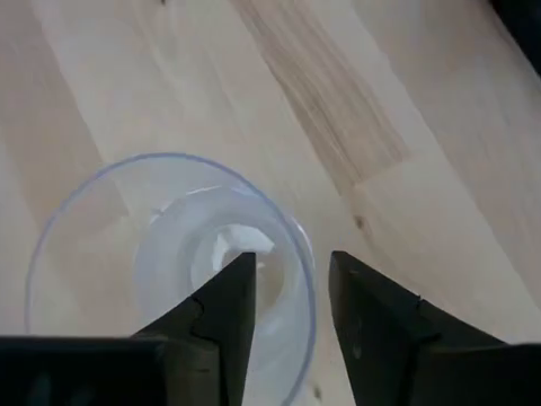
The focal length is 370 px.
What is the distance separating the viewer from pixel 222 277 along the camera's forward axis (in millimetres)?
84

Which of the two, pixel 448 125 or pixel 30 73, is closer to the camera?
pixel 448 125

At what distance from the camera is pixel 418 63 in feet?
0.555

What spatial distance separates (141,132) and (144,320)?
94mm

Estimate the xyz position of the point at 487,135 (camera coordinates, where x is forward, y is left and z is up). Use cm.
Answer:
(16.2, -9.5, 3.0)

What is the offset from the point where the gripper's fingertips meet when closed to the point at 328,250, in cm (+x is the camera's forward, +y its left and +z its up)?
(5.7, -1.9, -0.2)

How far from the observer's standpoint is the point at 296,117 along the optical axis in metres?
0.174

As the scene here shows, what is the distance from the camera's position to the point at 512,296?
0.155 meters

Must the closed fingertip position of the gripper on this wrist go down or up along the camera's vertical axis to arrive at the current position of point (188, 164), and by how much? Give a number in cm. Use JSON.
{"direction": "up", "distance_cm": 3.9}

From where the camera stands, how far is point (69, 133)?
0.190 m

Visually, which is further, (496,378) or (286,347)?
(286,347)

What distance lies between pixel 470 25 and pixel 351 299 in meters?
0.150

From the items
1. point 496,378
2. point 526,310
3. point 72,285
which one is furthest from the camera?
point 72,285

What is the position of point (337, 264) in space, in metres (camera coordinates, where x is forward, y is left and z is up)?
(0.097, -0.018, -0.016)

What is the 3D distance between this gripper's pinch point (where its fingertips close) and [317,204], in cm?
6.4

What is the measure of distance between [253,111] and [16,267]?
0.490 ft

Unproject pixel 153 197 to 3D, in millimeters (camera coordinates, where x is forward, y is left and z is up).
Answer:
(180, 58, 2)

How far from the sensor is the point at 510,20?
162 millimetres

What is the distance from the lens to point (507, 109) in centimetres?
16.2

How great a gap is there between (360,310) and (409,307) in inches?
0.51

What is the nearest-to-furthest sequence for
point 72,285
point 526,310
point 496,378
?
point 496,378 < point 526,310 < point 72,285

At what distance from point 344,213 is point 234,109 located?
73 millimetres

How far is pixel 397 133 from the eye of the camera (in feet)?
0.549

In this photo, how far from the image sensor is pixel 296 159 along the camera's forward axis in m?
0.172

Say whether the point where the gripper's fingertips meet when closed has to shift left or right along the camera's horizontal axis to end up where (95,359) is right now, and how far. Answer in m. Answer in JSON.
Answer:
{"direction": "left", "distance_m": 0.024}

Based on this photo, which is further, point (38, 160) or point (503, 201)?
point (38, 160)

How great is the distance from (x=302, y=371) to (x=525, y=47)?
174 mm
